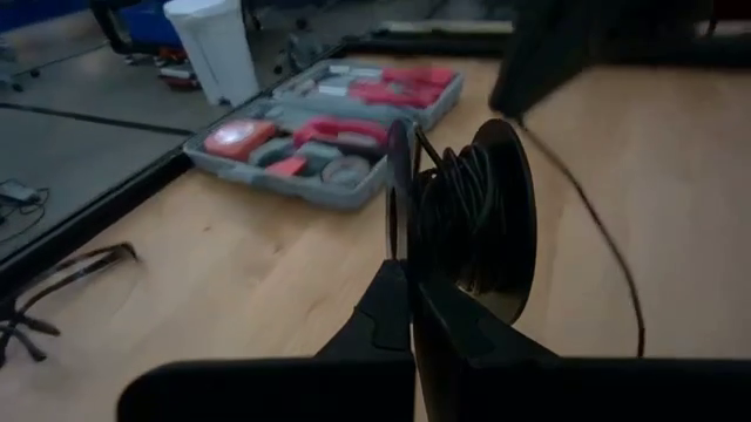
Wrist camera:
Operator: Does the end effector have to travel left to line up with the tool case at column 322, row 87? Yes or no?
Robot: Yes.
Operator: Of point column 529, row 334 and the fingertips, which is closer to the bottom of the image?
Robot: Point column 529, row 334.
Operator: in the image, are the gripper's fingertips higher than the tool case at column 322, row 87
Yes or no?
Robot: No.
